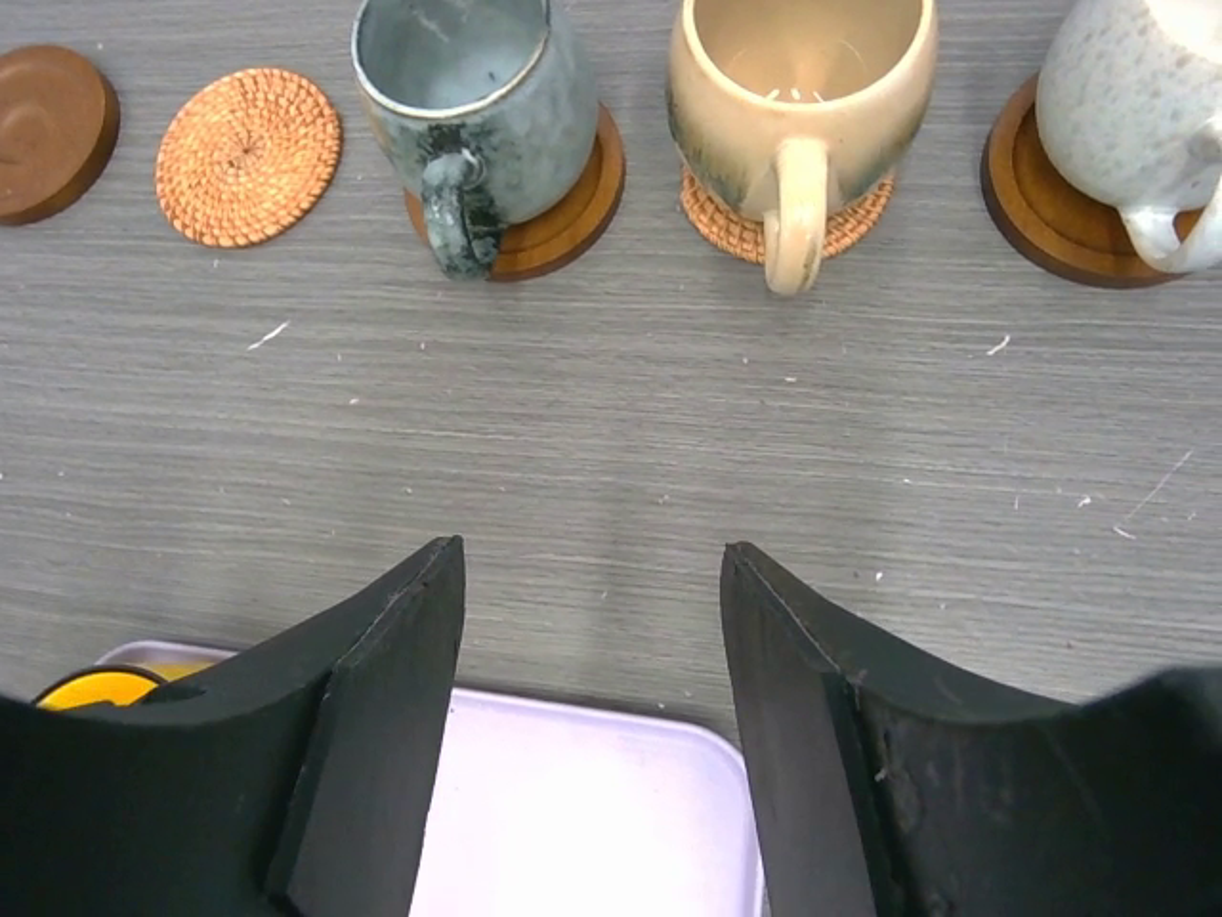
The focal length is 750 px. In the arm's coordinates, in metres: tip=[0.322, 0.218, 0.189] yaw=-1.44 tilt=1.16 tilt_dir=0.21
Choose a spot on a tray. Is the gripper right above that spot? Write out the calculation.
Tray: at (569, 810)
Going straight down, the gripper lands at: (667, 621)
Error right in the image ≈ -0.041 m
Error up in the image ≈ -0.074 m
Image right, in the arm's axes = (cos(yaw), sin(yaw)) = (cos(-1.44), sin(-1.44)) = (0.130, -0.991)
Image up, in the arm's axes = (-sin(yaw), cos(yaw)) = (0.991, 0.130)
Move = error right × image right + error up × image up = -0.041 × (0.130, -0.991) + (-0.074) × (0.991, 0.130) = (-0.079, 0.031) m
New position = tip + move = (0.322, 0.218) + (-0.079, 0.031) = (0.243, 0.249) m
Length of the move = √((-0.079)² + 0.031²) = 0.085 m
Lined up (within 0.02 m)? 0.085 ≥ 0.02, so no
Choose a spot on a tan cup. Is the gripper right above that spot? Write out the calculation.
Tan cup: at (799, 106)
Going straight down, the gripper lands at: (667, 621)
Error right in the image ≈ 0.057 m
Error up in the image ≈ 0.161 m
Image right, in the arm's axes = (cos(yaw), sin(yaw)) = (cos(-1.44), sin(-1.44)) = (0.130, -0.991)
Image up, in the arm's axes = (-sin(yaw), cos(yaw)) = (0.991, 0.130)
Move = error right × image right + error up × image up = 0.057 × (0.130, -0.991) + 0.161 × (0.991, 0.130) = (0.167, -0.036) m
New position = tip + move = (0.322, 0.218) + (0.167, -0.036) = (0.489, 0.182) m
Length of the move = √(0.167² + (-0.036)²) = 0.171 m
Lined up (within 0.02 m)? 0.171 ≥ 0.02, so no
